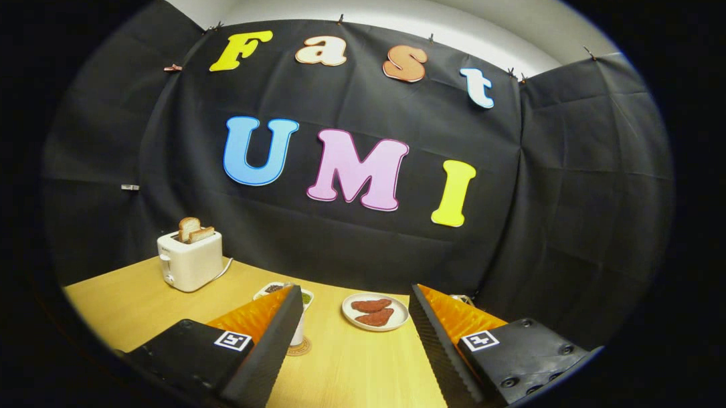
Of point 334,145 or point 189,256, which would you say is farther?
point 334,145

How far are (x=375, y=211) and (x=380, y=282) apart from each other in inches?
13.26

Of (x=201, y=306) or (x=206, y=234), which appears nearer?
(x=201, y=306)

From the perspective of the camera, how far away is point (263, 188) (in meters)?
0.776

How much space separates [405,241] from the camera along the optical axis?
822 millimetres

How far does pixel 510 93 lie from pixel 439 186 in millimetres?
729

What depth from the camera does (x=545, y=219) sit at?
0.694 metres

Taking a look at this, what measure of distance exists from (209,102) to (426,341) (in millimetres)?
1161

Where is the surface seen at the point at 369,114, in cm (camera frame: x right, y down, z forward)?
(2.3, -39.0, 76.7)

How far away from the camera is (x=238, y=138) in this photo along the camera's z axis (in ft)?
2.461

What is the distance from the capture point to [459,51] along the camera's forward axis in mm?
752

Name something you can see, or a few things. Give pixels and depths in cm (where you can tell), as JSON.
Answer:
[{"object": "cup", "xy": [299, 331]}, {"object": "white plate", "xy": [375, 312], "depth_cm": 55.8}, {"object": "white toaster", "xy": [189, 261], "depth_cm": 43.4}]

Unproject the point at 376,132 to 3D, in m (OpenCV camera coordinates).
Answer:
(0.050, -0.307, 0.775)

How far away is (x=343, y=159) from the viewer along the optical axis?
30.63 inches

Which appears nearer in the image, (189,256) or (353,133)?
(189,256)

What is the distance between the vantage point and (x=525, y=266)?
720 mm

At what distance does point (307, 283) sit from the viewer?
0.642m

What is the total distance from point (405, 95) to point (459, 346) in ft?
2.986
